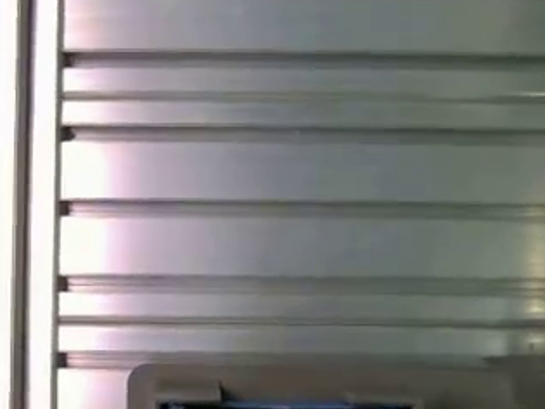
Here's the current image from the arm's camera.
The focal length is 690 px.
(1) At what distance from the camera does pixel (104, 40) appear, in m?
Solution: 0.370 m
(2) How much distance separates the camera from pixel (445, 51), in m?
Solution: 0.384 m
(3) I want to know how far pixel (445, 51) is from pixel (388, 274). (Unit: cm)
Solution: 12.3 cm
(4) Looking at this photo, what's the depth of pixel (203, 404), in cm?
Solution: 30.8 cm
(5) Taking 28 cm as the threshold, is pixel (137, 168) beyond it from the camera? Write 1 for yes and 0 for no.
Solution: 1
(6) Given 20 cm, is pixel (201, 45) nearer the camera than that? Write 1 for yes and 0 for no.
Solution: 0
